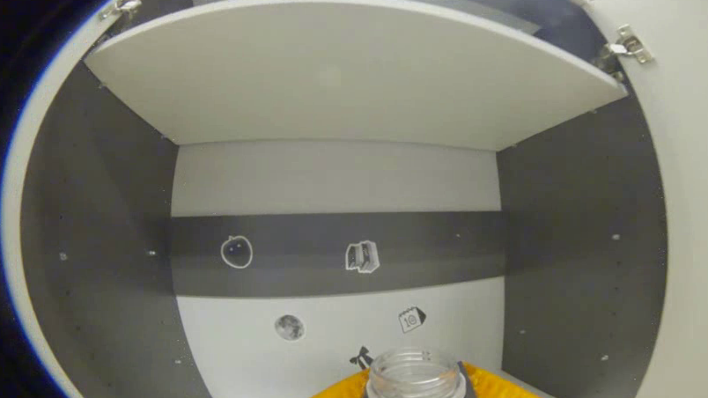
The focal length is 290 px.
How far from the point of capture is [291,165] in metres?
0.388

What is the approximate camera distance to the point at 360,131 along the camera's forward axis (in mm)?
368

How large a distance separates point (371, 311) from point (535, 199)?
296 millimetres

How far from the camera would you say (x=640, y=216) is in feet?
0.541

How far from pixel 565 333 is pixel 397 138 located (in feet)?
1.283

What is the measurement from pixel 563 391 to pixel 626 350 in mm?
144

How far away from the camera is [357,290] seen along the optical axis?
0.366m

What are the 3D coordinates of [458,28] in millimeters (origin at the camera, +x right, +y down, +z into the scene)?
(64, -139, 155)

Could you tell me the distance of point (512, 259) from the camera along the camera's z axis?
1.262 ft

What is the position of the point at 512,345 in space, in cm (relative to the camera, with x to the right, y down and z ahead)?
(25.5, 27.7, 35.2)

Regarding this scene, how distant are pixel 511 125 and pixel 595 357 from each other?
0.358 meters

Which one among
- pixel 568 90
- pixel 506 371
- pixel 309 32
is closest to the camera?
pixel 309 32

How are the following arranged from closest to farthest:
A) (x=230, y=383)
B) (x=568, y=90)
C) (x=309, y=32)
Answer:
(x=309, y=32) < (x=568, y=90) < (x=230, y=383)

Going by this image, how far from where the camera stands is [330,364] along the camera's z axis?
0.338 m

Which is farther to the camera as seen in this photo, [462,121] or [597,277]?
[462,121]

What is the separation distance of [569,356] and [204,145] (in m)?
0.613

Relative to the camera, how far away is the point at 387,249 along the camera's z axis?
383 mm

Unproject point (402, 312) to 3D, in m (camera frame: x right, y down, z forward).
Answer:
(0.065, 0.183, 0.368)

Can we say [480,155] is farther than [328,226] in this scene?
Yes

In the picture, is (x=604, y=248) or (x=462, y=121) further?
(x=462, y=121)

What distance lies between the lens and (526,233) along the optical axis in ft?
1.159

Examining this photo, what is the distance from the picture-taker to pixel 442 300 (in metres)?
0.379

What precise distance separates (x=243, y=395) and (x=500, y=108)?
1.868 feet
